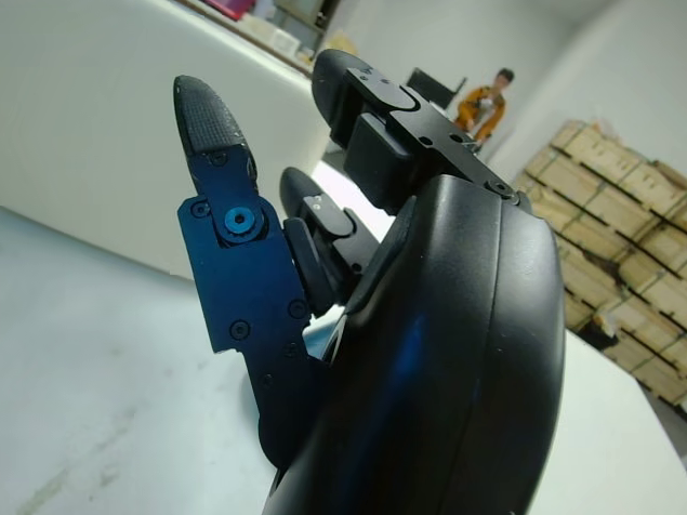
Prompt: How far does the point at <167, 176> lie from the point of view of this shot in centimeters? Digits only.
Response: 21.2

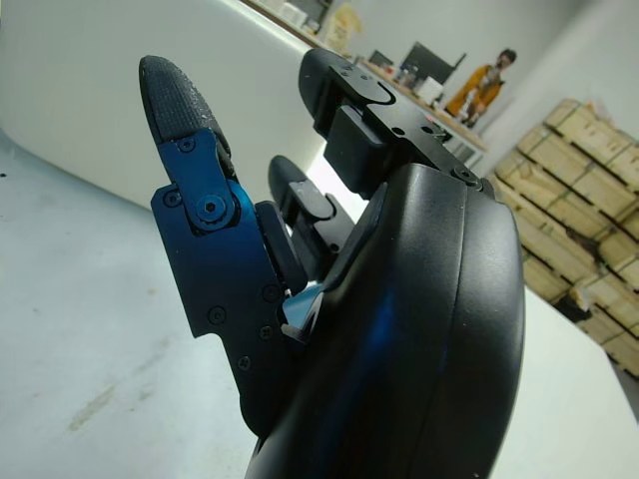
Prompt: How far does the point at <66, 104> lie from the point of view of this shot in centimeters? Digits only.
Response: 21.6

